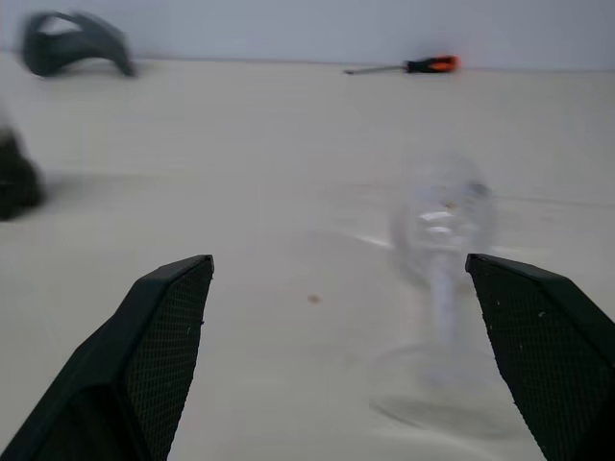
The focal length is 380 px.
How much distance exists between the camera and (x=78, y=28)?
57.8cm

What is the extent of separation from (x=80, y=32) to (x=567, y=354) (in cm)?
72.8

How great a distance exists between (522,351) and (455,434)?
14.3 centimetres

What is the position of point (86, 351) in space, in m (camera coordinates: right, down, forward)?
(-0.035, 0.020, 0.060)

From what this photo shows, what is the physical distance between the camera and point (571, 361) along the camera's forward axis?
0.214 feet

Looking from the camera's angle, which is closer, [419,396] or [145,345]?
[145,345]

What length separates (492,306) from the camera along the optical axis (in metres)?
0.091

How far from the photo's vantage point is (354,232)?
12.36 inches

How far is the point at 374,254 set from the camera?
0.958 feet

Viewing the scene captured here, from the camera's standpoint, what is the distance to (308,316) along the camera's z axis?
25.2 centimetres

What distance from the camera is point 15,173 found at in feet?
1.053

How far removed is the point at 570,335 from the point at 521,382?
0.019m

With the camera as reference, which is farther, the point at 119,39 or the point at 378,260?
the point at 119,39

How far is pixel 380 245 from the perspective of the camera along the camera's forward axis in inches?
11.79

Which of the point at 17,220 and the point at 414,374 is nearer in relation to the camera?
the point at 414,374

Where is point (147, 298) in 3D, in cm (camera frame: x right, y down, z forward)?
(-2.9, 1.3, 7.1)
